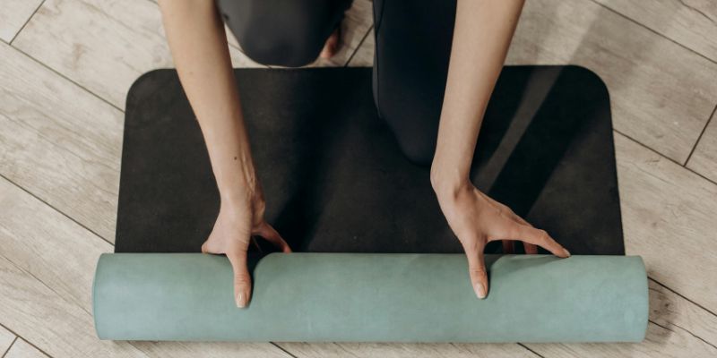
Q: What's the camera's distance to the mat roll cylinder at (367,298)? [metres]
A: The depth is 1.217 m.
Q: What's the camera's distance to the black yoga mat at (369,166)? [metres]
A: The depth is 1.400 m.
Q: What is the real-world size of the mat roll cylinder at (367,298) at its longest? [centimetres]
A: I'd put the mat roll cylinder at (367,298) at 64.8 cm.
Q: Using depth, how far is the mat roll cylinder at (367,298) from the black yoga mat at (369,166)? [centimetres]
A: Somewhere around 24.1 cm.
